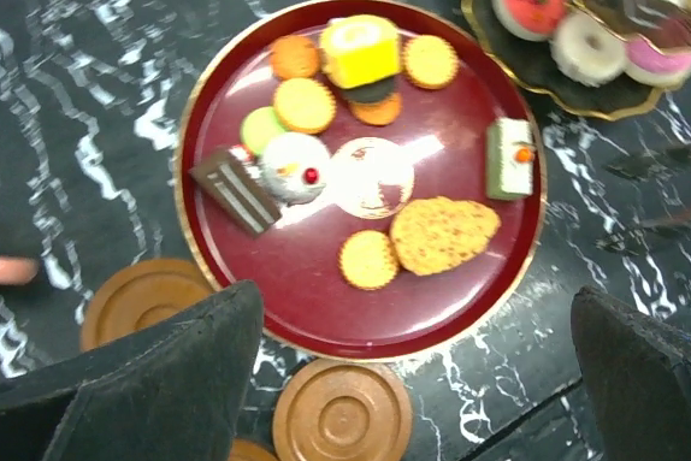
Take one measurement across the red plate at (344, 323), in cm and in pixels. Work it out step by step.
True size ~ 30.0 cm
Opposite edges: (176, 178), (543, 178)
Size in pixels = 543 - 176 = 367 px
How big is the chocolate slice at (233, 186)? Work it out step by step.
True size ~ 7.1 cm
Opposite edges: (204, 157), (271, 224)
Size in pixels = sqrt((271 - 204)**2 + (224 - 157)**2) = 95 px
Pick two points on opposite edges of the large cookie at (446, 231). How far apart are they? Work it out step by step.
True size ~ 5.9 cm
Opposite edges: (434, 198), (458, 265)
Size in pixels = sqrt((458 - 434)**2 + (265 - 198)**2) = 71 px
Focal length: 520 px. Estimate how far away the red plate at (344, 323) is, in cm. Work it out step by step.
Depth = focal length * true size / size in pixels = 520 * 30.0 / 367 = 42.5 cm
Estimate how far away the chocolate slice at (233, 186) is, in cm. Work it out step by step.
Depth = focal length * true size / size in pixels = 520 * 7.1 / 95 = 38.9 cm
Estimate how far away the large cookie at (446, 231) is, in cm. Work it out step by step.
Depth = focal length * true size / size in pixels = 520 * 5.9 / 71 = 43.2 cm
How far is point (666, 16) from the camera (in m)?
0.36
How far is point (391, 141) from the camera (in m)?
0.45
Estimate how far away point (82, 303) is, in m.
0.38
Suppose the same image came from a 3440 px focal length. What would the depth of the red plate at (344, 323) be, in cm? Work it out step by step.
Depth = focal length * true size / size in pixels = 3440 * 30.0 / 367 = 281.2 cm
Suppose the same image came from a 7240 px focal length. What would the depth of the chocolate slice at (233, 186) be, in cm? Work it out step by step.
Depth = focal length * true size / size in pixels = 7240 * 7.1 / 95 = 541.1 cm
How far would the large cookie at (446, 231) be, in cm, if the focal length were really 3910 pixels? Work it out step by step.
Depth = focal length * true size / size in pixels = 3910 * 5.9 / 71 = 324.9 cm
